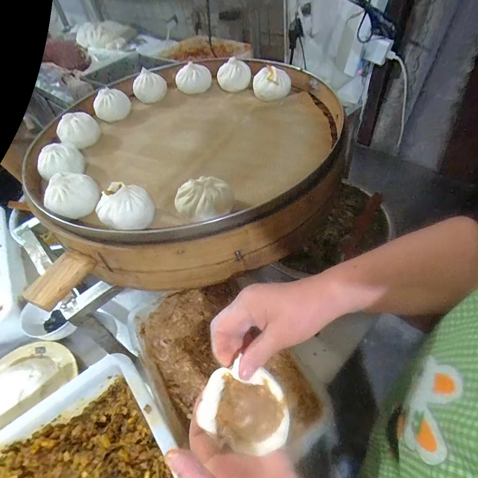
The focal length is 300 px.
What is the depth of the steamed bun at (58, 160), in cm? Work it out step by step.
Edge pixels: (37, 162), (85, 162)
True span ≈ 7.2 cm
Apparent span = 85 − 37 = 48 px
Depth = focal length × true span ÷ apparent span = 300 × 7.2 ÷ 48 = 45.0 cm
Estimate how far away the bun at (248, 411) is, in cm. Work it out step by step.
Edge pixels: (204, 386), (288, 437)
True span ≈ 10.0 cm
Apparent span = √((288 − 204)² + (437 − 386)²) = 98 px
Depth = focal length × true span ÷ apparent span = 300 × 10.0 ÷ 98 = 30.6 cm
